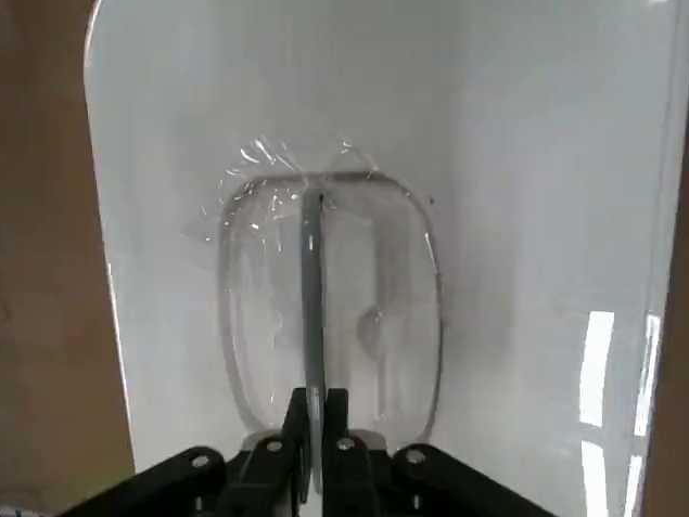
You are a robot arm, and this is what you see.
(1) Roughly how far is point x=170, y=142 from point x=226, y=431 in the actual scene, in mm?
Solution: That's roughly 163mm.
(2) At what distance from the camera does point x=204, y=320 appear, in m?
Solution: Around 0.229m.
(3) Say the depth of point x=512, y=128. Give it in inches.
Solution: 6.9in.
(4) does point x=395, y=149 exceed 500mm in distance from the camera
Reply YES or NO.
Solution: NO.
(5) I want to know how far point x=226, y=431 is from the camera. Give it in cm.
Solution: The depth is 23.3cm.
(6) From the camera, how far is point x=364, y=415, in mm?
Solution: The depth is 214mm.
